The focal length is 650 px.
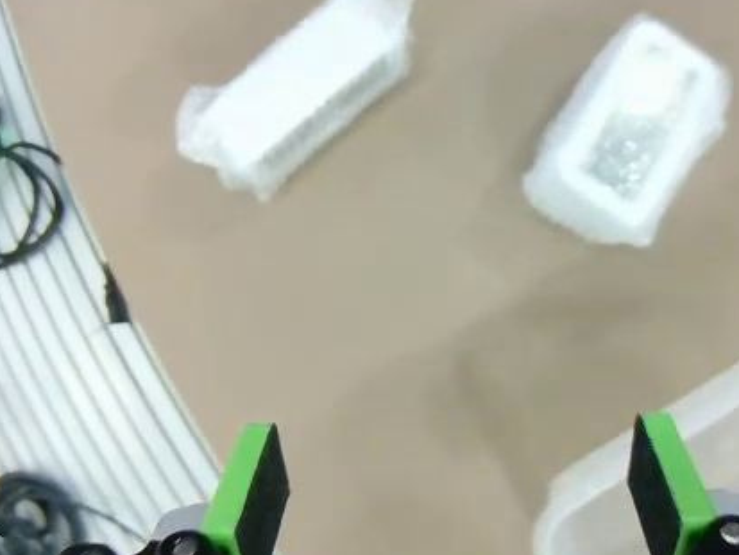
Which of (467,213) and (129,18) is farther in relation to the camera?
(129,18)

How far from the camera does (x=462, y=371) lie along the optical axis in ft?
1.52

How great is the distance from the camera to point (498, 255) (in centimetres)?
45.7

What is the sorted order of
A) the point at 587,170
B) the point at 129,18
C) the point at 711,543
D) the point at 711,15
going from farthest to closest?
1. the point at 129,18
2. the point at 711,15
3. the point at 587,170
4. the point at 711,543

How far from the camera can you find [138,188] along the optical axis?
0.50 meters

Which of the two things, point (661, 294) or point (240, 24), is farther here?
point (240, 24)

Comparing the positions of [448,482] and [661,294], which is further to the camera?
[448,482]

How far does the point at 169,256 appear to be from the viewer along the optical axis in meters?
0.49

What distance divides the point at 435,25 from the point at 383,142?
9.6 cm

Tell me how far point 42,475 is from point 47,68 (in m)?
0.45

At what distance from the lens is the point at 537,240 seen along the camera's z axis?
0.45 metres

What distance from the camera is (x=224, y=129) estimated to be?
402mm

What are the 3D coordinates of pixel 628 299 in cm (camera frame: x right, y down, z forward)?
(18.6, 1.7, 44.5)

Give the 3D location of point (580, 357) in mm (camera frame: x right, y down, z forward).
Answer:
(151, 58, 451)

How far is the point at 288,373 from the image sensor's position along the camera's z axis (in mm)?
484

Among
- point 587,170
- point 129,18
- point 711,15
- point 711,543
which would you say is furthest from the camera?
point 129,18

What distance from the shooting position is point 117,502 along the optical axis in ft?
2.17

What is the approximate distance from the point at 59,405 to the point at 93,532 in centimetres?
15.1

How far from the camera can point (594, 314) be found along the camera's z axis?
0.45 meters

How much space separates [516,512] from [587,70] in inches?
13.18

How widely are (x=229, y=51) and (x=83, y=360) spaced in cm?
37.3

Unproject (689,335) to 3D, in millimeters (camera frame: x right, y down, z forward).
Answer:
(234, 45, 438)

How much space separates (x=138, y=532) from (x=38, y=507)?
0.12m
